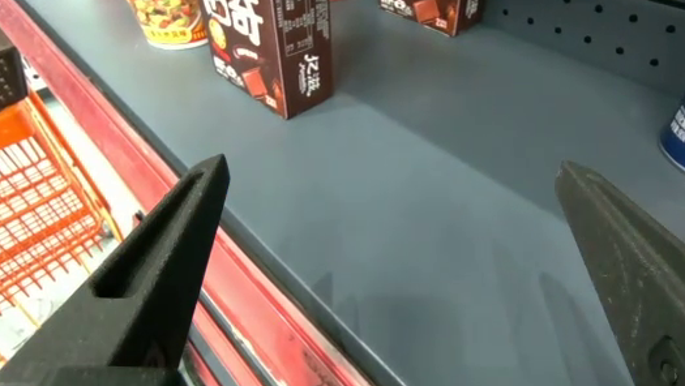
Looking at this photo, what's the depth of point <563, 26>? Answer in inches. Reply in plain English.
From the lens, point <563, 26> is about 11 in away.

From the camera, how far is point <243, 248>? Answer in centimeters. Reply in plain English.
The range from the camera to point <243, 248> is 17 cm.

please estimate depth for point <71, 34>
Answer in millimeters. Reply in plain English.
The range from the camera to point <71, 34> is 302 mm.

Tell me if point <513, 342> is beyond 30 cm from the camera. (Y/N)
N

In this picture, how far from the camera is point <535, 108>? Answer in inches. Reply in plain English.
In camera coordinates, point <535, 108> has a depth of 9 in.

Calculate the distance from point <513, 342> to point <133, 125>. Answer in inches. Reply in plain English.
Point <513, 342> and point <133, 125> sit about 9 in from each other.

